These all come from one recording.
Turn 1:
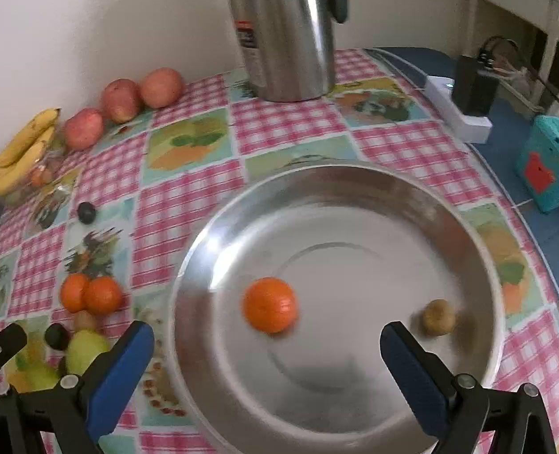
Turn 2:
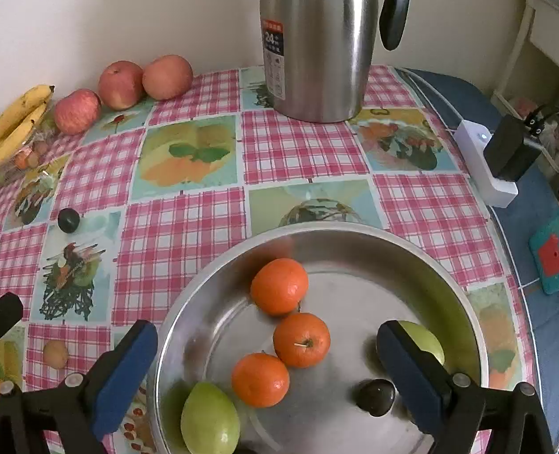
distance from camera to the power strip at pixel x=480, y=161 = 242 mm
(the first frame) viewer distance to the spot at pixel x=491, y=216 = 205 mm
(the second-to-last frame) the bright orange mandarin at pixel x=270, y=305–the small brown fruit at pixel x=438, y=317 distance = 113 mm
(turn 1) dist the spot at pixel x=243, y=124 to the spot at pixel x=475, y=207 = 274 mm
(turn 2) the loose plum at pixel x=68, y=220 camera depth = 222 mm
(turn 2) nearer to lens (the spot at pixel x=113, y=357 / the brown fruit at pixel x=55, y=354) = The spot at pixel x=113, y=357
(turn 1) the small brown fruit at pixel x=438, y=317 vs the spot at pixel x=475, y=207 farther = The spot at pixel x=475, y=207
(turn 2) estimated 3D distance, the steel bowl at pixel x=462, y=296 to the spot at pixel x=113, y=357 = 210 mm
